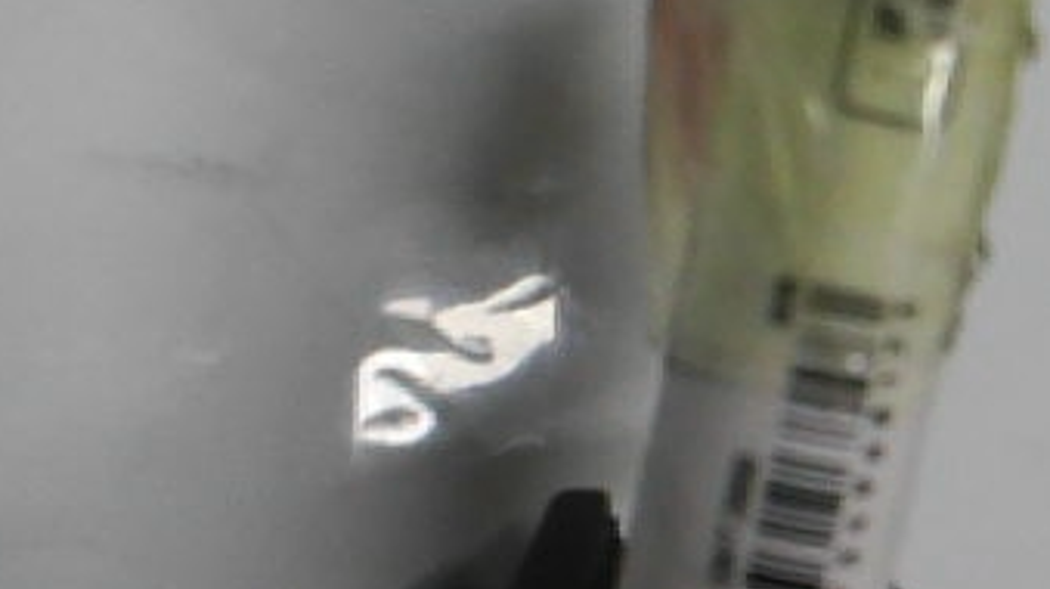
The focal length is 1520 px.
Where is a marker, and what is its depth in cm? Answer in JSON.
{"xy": [868, 175], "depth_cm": 7.0}
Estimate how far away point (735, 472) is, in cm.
7.2
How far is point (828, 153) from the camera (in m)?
0.070
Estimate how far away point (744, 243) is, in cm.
7.2
